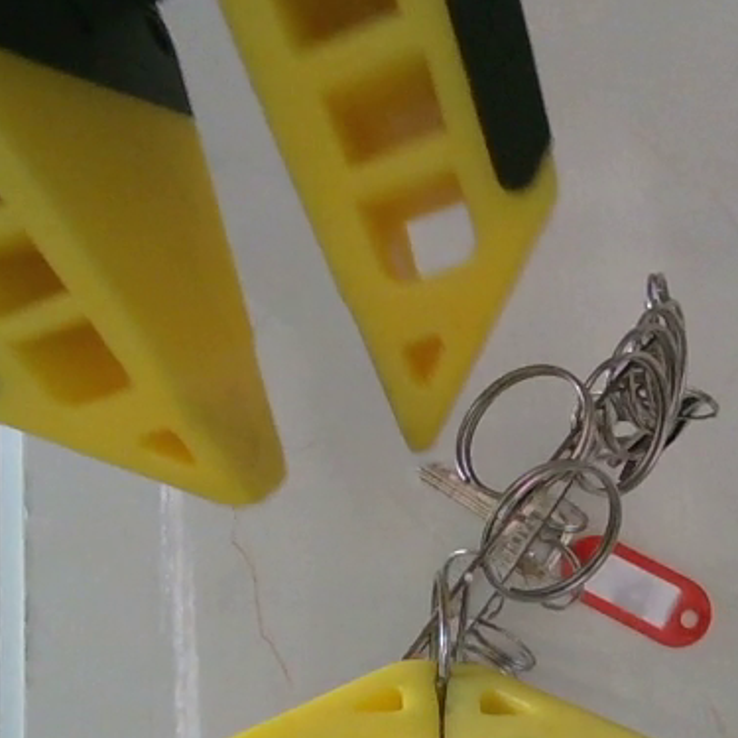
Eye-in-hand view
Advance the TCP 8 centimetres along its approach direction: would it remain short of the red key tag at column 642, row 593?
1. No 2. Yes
2
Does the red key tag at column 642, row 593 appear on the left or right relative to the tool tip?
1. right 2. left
1
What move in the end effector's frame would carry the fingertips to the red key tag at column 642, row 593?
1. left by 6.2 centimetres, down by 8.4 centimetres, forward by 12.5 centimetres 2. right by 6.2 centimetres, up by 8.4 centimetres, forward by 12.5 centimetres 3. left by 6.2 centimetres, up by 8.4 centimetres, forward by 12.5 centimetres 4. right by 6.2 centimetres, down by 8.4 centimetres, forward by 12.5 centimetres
4
